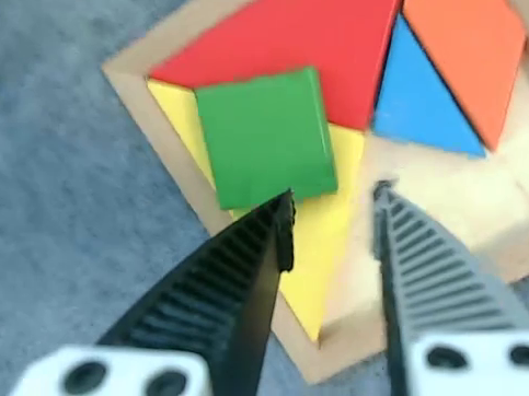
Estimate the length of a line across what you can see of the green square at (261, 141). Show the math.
Real span ~ 3.5 cm
Opposite edges: (207, 153), (329, 128)
Apparent span = sqrt((329 - 207)**2 + (153 - 128)**2) = 125 px
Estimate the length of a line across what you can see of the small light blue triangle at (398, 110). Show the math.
Real span ~ 2.3 cm
Opposite edges: (373, 126), (444, 82)
Apparent span = sqrt((444 - 373)**2 + (126 - 82)**2) = 84 px
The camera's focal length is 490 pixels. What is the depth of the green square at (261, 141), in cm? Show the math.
Distance = focal length * real span / apparent span = 490 * 3.5 / 125 = 13.7 cm
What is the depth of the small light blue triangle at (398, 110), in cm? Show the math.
Distance = focal length * real span / apparent span = 490 * 2.3 / 84 = 13.4 cm
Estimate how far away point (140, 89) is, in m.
0.15
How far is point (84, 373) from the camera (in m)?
0.07
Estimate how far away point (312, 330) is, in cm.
15.4
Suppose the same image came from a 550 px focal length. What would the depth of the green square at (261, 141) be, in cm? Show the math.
Distance = focal length * real span / apparent span = 550 * 3.5 / 125 = 15.4 cm
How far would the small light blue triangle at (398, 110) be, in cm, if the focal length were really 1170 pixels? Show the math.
Distance = focal length * real span / apparent span = 1170 * 2.3 / 84 = 32.0 cm
